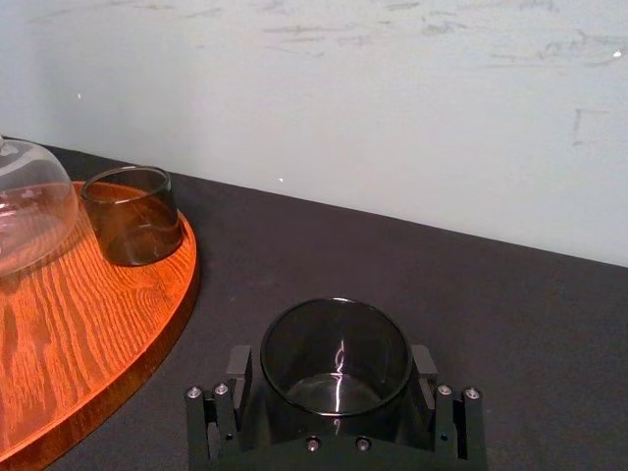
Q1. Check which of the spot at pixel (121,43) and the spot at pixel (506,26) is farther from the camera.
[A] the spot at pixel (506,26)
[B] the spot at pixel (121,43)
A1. [B]

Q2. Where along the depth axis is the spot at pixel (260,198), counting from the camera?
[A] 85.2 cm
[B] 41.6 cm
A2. [B]

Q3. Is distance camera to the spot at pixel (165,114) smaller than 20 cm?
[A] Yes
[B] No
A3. [B]

